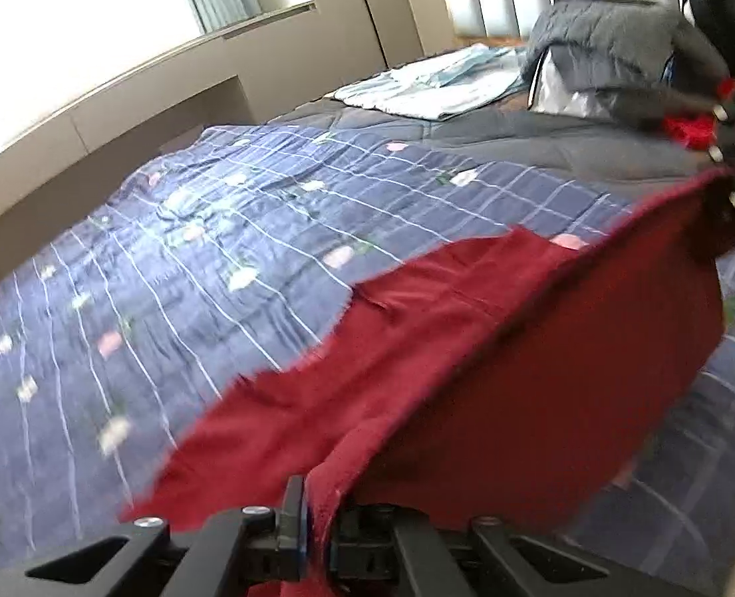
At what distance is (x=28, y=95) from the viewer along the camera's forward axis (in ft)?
5.76

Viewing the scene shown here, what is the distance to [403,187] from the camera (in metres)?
0.75

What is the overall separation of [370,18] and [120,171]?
1347mm

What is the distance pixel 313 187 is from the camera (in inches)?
33.29

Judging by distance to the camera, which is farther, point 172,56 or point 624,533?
point 172,56

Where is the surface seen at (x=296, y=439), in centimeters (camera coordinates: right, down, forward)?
(-5.7, 11.4, 38.7)

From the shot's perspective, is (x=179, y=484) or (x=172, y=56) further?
(x=172, y=56)

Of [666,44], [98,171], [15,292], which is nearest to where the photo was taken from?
[666,44]

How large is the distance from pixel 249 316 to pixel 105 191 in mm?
1558

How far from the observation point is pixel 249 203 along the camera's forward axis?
870 mm

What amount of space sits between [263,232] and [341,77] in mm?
1649

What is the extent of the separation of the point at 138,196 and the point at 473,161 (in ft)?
2.92

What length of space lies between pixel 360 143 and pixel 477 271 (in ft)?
1.80

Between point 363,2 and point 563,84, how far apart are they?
1.56 m

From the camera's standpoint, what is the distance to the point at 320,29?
198.0 cm

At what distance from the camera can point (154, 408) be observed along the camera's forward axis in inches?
19.73

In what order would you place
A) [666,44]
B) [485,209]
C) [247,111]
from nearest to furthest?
1. [485,209]
2. [666,44]
3. [247,111]

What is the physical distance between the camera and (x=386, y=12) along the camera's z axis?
7.034 ft

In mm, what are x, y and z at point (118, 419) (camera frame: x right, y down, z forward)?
(-284, 134, 502)

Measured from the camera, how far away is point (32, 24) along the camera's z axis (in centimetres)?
165.7

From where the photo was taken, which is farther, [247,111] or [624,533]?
[247,111]

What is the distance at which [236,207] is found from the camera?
88.0 cm

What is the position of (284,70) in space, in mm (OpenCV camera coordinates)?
(-331, -992, 1949)
